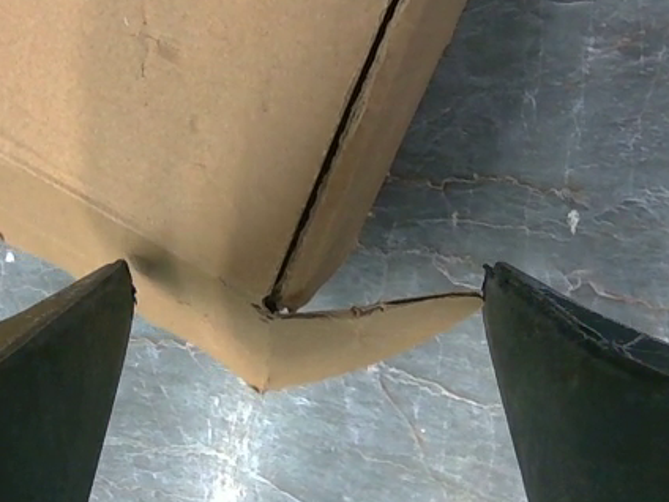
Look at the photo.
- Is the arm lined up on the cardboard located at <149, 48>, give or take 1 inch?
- no
